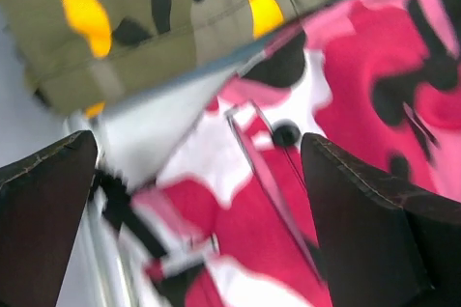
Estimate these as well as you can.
Camera view: the pink cloth @ [411, 57] left or right of the gripper?
right
Along the gripper's pointing direction, how far is the fingertip plane from the pink cloth @ [411, 57]?
82 millimetres
